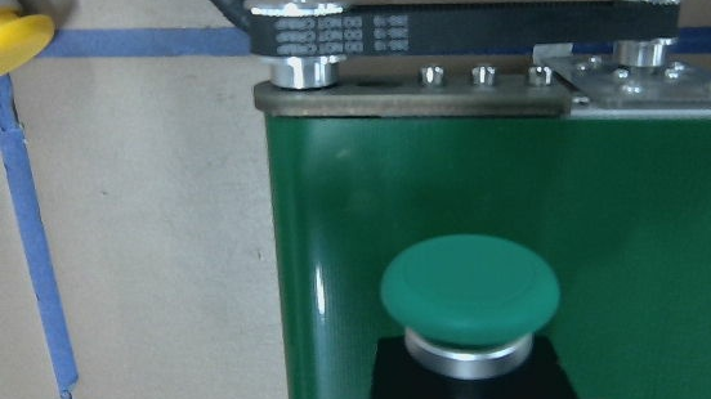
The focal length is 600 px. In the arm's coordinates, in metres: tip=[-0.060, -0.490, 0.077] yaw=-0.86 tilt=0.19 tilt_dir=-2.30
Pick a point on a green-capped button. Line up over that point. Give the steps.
Green-capped button: pixel (465, 290)
Spot straight below the gripper: (441, 237)
Error right in the picture ≈ 0.000 m
Error up in the picture ≈ 0.032 m (measured parallel to the ground, though from here the point appears below the landing spot)
Picture right, in the arm's axes = (cos(yaw), sin(yaw)) = (cos(-0.86), sin(-0.86)) = (0.652, -0.758)
Picture up, in the arm's axes = (-sin(yaw), cos(yaw)) = (0.758, 0.652)
Move = error right × picture right + error up × picture up = 0.000 × (0.652, -0.758) + 0.032 × (0.758, 0.652) = (0.024, 0.021) m
Goal = tip + move = (-0.060, -0.490) + (0.024, 0.021) = (-0.036, -0.469) m
Distance to move = √(0.024² + 0.021²) = 0.032 m
Already lined up (within 0.02 m)? 0.032 ≥ 0.02, so no
